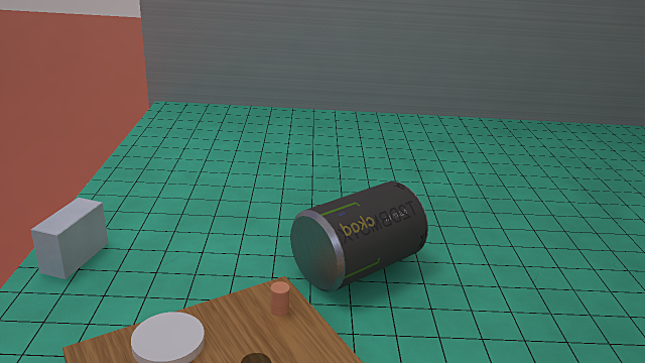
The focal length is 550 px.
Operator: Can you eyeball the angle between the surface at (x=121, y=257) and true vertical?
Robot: 90°
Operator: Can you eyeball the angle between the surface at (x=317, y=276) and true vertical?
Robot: 0°
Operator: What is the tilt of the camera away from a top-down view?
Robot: 63°
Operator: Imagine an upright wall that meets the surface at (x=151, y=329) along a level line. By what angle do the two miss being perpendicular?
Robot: 0°
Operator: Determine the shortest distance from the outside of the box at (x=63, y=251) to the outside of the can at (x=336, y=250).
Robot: 18 cm
